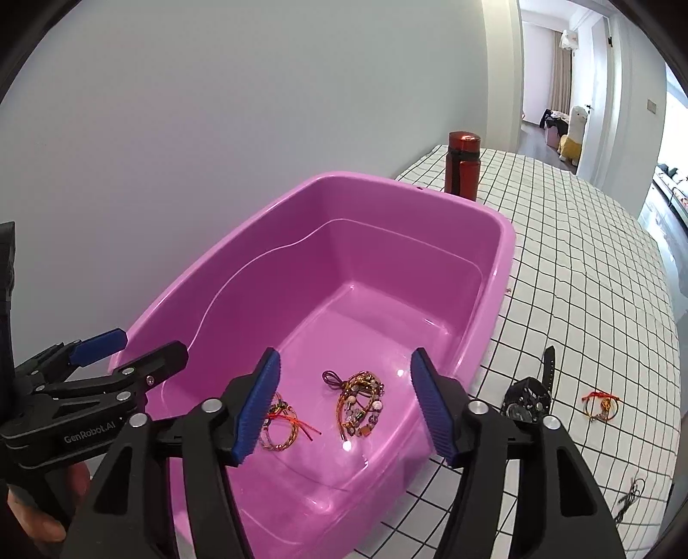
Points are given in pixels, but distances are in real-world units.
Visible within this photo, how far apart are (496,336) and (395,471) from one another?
0.988 feet

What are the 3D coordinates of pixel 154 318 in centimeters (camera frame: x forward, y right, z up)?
(20.0, -17.9, -2.3)

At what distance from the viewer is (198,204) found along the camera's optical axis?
0.291 metres

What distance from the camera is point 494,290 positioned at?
0.161 metres

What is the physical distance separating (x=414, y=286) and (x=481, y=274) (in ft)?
0.362

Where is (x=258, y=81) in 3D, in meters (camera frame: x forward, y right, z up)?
(0.264, -0.121, 0.295)

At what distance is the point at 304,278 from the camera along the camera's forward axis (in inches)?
13.99

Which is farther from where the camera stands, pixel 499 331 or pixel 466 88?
pixel 466 88

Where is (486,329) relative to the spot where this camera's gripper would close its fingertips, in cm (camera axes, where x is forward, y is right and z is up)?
(1.6, 8.5, 1.5)

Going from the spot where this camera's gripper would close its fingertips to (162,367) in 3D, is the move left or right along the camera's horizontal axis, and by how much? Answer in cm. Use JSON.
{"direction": "left", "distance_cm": 9.9}

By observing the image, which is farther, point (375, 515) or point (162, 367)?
point (162, 367)

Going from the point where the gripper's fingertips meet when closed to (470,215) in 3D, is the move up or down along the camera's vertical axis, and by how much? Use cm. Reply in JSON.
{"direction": "up", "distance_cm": 11.4}

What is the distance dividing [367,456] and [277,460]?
107 mm

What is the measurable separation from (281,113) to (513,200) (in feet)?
1.869

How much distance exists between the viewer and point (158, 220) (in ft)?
0.829

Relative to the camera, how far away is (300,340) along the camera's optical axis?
14.60 inches

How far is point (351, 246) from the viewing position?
0.369 meters

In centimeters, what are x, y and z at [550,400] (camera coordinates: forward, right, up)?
(23.6, 25.5, -13.4)

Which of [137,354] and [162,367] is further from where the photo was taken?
[137,354]

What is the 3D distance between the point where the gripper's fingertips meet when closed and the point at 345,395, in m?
0.196

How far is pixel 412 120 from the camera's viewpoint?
0.623 metres

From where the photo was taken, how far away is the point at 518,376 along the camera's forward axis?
0.939ft

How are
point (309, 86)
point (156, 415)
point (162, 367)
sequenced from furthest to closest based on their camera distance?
point (309, 86)
point (156, 415)
point (162, 367)

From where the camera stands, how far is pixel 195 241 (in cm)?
30.9

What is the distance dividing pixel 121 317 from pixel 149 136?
0.729ft

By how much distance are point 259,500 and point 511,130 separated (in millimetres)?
2314

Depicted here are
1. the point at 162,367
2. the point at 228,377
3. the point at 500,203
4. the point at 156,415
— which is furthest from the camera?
the point at 500,203
